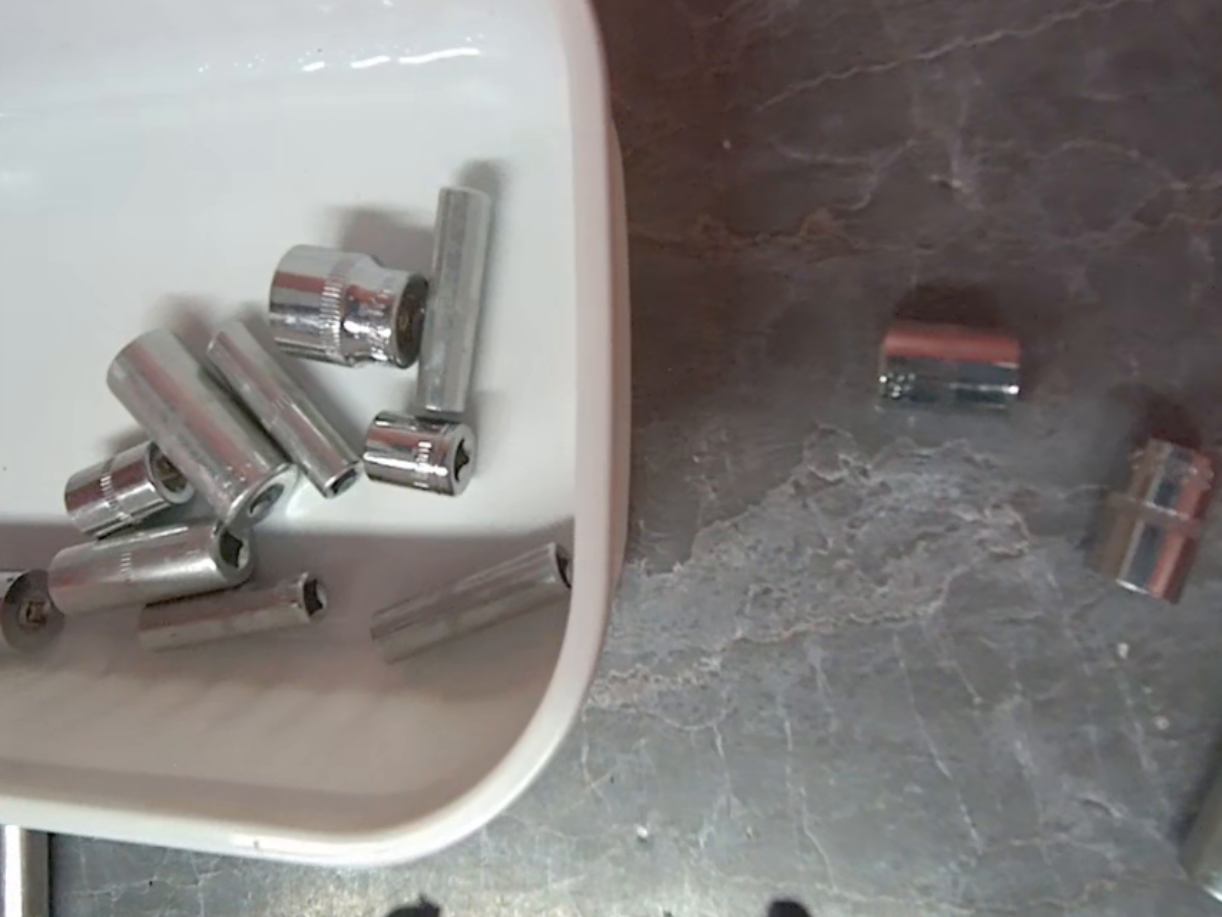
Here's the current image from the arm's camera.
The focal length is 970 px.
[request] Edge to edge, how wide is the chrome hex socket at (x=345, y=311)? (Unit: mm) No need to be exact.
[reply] 23 millimeters
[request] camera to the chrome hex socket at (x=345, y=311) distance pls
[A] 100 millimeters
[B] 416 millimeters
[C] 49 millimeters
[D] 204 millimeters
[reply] [D]
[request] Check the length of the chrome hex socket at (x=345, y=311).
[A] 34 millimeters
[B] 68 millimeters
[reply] [A]
